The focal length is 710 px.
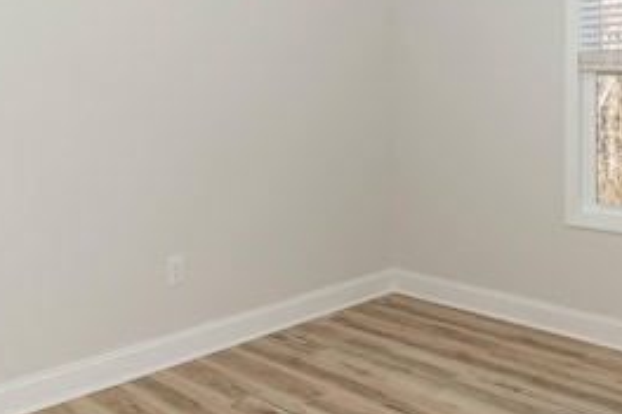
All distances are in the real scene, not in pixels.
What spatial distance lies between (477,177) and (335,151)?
2.67ft

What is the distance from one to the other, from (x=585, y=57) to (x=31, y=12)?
251cm

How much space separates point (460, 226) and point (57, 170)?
2.17 meters

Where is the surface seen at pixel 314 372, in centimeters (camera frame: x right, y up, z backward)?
(3, -71, -330)

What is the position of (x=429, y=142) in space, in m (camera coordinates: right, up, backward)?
(0.71, 0.39, -4.13)

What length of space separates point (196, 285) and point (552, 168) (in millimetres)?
1852

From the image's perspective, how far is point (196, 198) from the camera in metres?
3.47

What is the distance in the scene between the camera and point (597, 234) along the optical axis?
11.2 feet

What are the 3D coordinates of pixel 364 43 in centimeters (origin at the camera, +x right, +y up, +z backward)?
(32, 98, -410)

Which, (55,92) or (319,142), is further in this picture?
(319,142)

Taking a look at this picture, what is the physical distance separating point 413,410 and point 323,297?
49.7 inches

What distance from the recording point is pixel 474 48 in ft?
12.5

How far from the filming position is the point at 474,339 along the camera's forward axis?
3607mm

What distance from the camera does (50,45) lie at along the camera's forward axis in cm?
290

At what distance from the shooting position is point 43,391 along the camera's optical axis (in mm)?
3076

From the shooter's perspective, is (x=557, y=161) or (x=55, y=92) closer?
(x=55, y=92)

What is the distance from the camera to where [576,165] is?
3.45 metres

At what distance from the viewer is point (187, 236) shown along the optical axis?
3459 mm

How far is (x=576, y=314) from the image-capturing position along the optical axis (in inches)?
140

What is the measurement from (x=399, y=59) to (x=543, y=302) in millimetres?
1635
